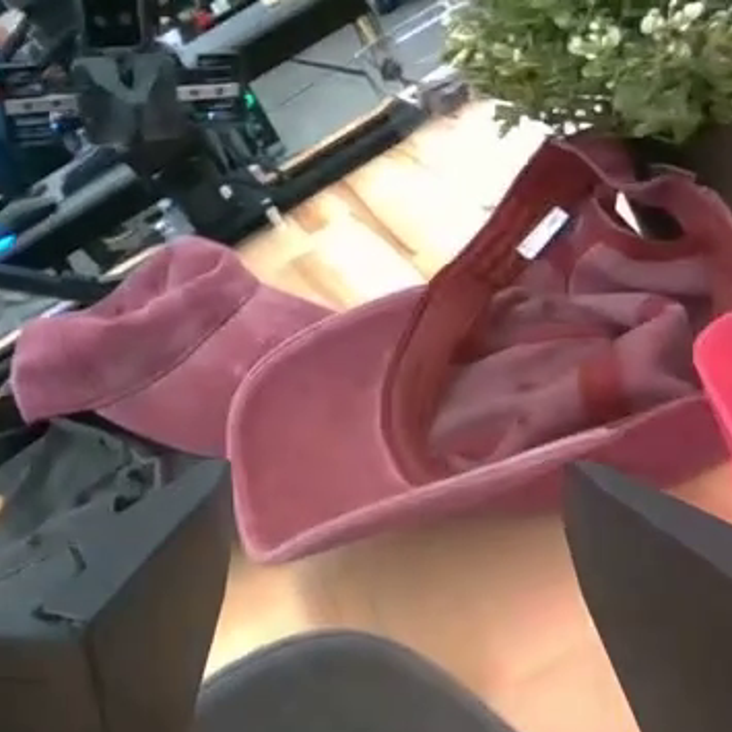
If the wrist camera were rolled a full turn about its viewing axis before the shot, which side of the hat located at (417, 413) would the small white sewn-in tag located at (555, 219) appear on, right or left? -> right
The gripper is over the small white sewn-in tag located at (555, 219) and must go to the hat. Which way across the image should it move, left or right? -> left
